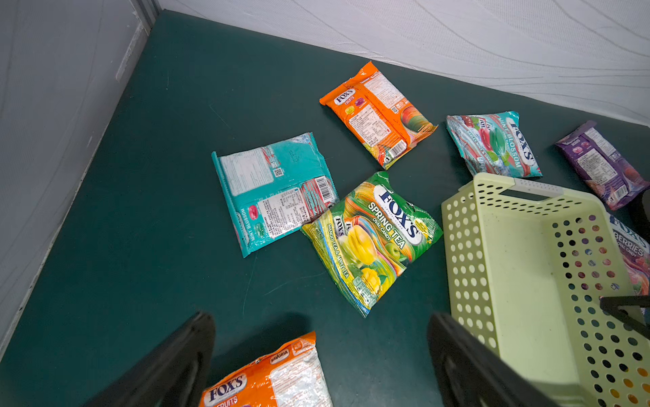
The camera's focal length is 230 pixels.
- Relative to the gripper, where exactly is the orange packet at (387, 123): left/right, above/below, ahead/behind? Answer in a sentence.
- Seen from the gripper's frame, the fingertips reach the orange packet at (387, 123) by moving 110mm right, 18mm up and 330mm forward.
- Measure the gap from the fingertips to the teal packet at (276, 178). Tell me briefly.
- Distance from the fingertips to the teal packet at (276, 178): 239mm.
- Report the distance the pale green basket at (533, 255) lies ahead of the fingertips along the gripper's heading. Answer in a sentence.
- Along the tool axis, the pale green basket at (533, 255) sits beyond the tool tip by 220mm.
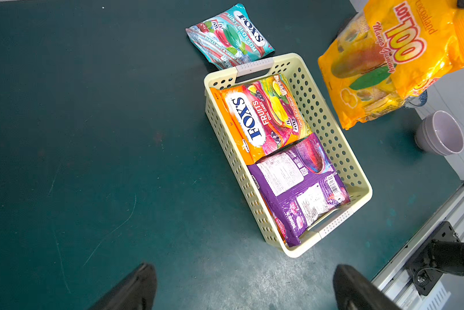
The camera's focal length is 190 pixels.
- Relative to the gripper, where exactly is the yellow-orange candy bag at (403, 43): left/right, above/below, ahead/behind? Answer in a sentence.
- Seen from the gripper's frame, the fingertips reach the yellow-orange candy bag at (403, 43) by moving 197mm right, 108mm up and 214mm forward.
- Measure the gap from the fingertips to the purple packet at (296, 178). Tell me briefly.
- Distance from the fingertips to the purple packet at (296, 178): 236mm.
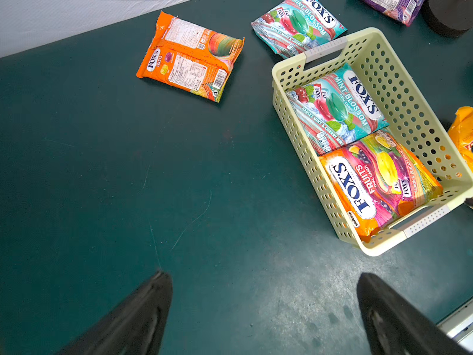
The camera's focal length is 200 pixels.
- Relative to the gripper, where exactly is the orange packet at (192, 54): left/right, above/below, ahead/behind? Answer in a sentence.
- Seen from the gripper's frame, the fingertips reach the orange packet at (192, 54) by moving 135mm left, 103mm up and 362mm forward.
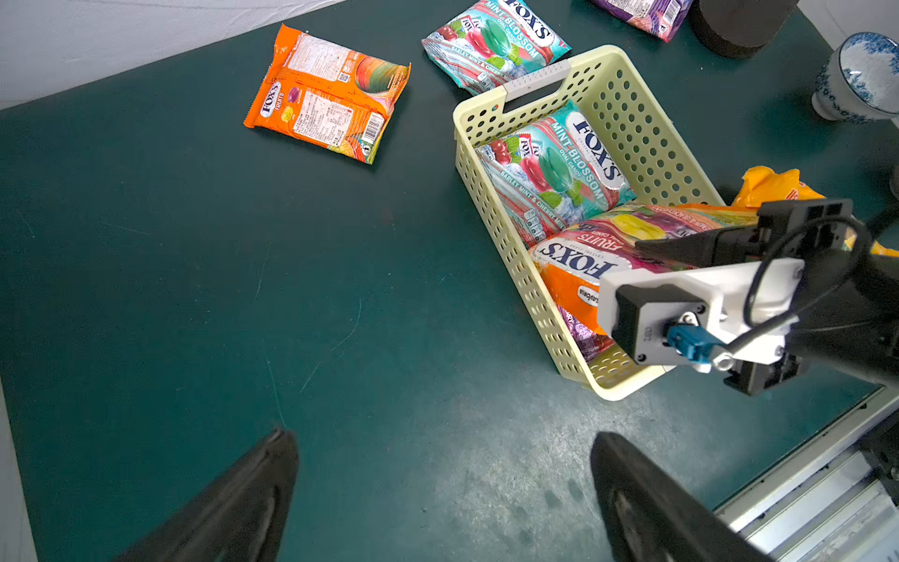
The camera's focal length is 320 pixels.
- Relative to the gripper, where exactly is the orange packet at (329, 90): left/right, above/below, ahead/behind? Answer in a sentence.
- Seen from the gripper's frame, the fingertips reach the orange packet at (329, 90) by moving 148mm left, 100mm up and 397mm forward.
